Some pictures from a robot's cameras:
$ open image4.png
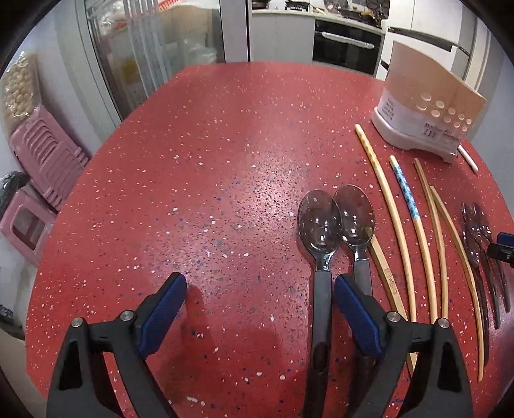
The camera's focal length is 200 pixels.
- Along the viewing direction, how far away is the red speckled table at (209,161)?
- Roughly 18.5 centimetres from the viewpoint.
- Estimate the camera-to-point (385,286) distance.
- About 11.5 centimetres from the camera.
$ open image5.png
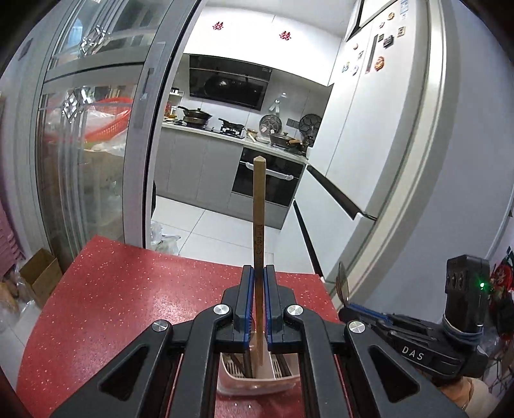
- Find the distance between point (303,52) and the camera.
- The camera is 139.6 centimetres from point (303,52).
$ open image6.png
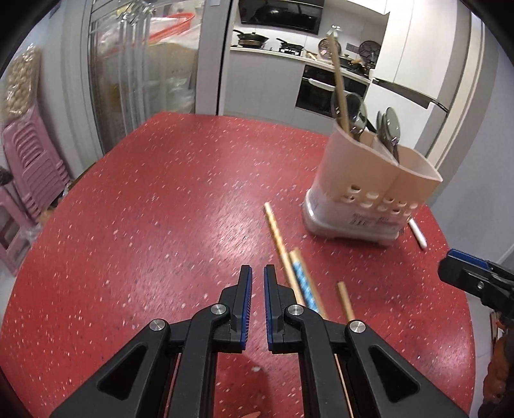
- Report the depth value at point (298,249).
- Roughly 22.7 centimetres from the viewpoint.
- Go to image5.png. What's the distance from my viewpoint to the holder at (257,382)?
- That's 20.1 centimetres.
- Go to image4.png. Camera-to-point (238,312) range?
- 11.4 centimetres from the camera.
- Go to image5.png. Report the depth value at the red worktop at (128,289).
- Approximately 37.1 centimetres.
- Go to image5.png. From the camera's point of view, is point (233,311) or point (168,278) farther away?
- It would be point (168,278).
